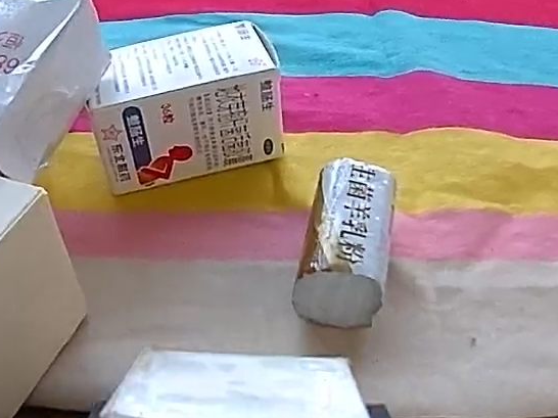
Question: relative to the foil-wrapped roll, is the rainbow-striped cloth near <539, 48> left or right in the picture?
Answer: right

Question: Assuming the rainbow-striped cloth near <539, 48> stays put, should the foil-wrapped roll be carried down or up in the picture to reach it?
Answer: up

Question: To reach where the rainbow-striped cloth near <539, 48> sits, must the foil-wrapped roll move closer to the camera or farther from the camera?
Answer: farther

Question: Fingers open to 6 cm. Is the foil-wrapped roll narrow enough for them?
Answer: yes

